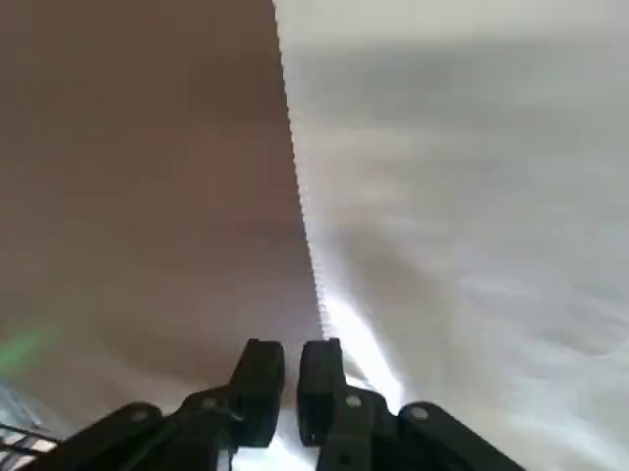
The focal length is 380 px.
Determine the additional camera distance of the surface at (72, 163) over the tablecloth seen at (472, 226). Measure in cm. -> 7 centimetres
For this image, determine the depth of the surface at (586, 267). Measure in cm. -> 19 centimetres
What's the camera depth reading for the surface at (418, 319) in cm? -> 25 centimetres
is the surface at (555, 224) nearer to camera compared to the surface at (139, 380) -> Yes
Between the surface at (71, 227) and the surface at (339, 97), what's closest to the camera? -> The surface at (339, 97)
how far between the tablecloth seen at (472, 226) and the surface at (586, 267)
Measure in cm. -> 6 centimetres
